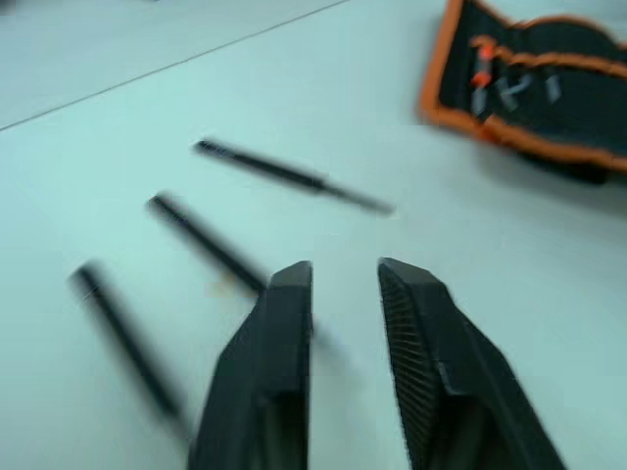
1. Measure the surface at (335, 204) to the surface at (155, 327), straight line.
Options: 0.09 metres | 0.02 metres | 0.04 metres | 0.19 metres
0.09 metres
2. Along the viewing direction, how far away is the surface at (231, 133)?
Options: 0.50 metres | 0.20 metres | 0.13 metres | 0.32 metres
0.20 metres
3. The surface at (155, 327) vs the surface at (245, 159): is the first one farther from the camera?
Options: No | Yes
No
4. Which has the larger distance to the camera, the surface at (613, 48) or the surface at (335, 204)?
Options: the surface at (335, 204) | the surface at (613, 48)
the surface at (613, 48)
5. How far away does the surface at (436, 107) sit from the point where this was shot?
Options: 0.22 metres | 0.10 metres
0.22 metres
